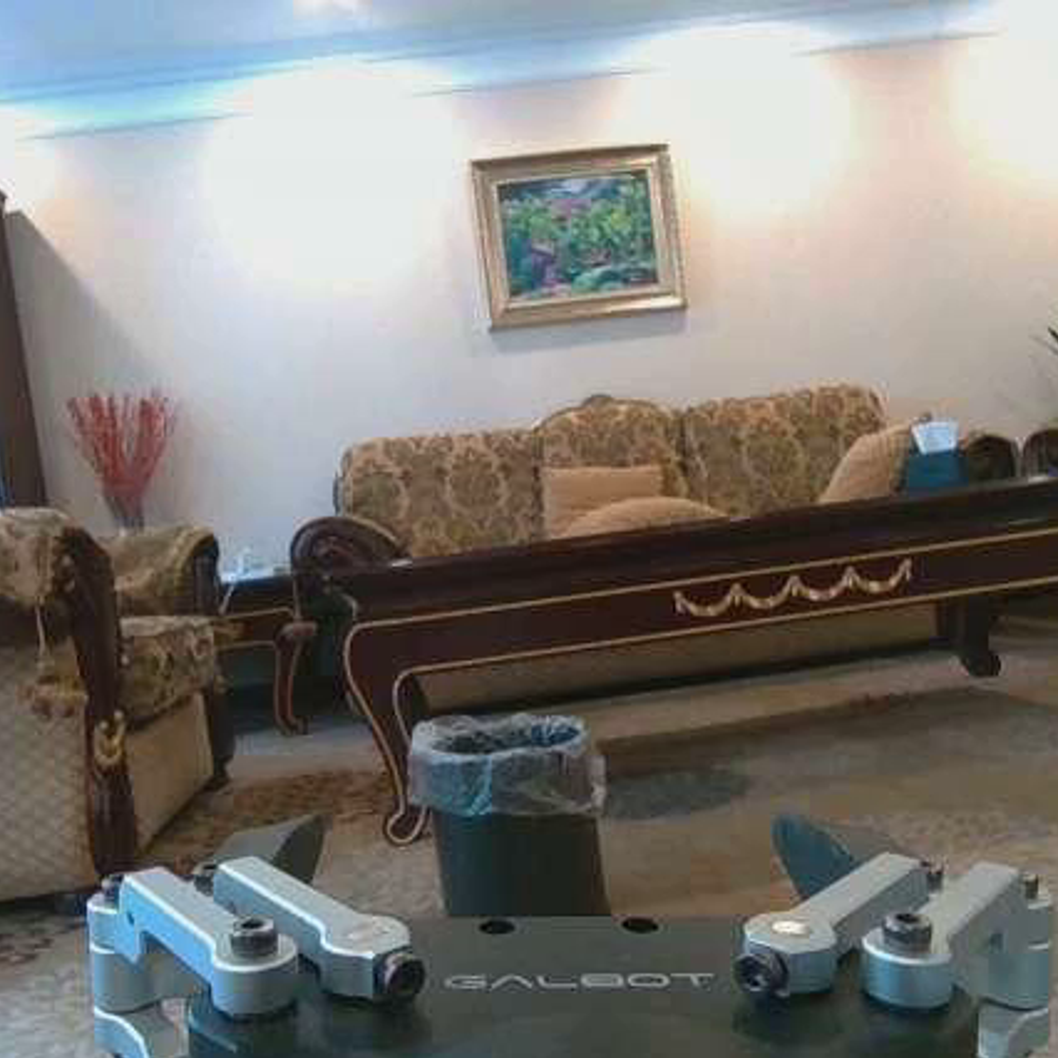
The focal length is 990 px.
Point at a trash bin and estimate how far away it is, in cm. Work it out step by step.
Pixel: (510, 788)
Edge pixels: (433, 817), (600, 813)
Size in pixels = √((600 − 433)² + (817 − 813)²) = 167 px
Real size ≈ 21.4 cm
Distance from the camera = focal length × real size ÷ size in pixels = 990 × 21.4 ÷ 167 = 126.9 cm
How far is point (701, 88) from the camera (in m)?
3.912
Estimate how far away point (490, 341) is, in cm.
390.5
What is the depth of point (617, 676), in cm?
303.8
